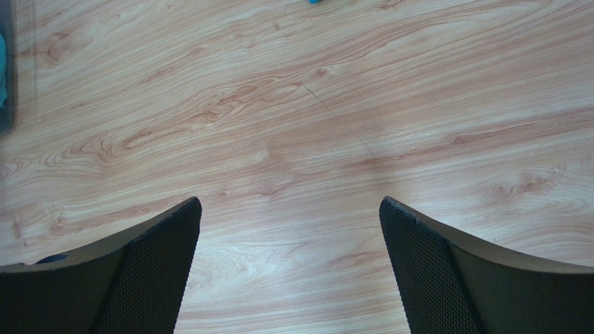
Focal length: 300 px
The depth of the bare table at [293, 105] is 344 millimetres.
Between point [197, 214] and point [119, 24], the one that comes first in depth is point [197, 214].
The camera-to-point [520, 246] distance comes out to 266 millimetres.
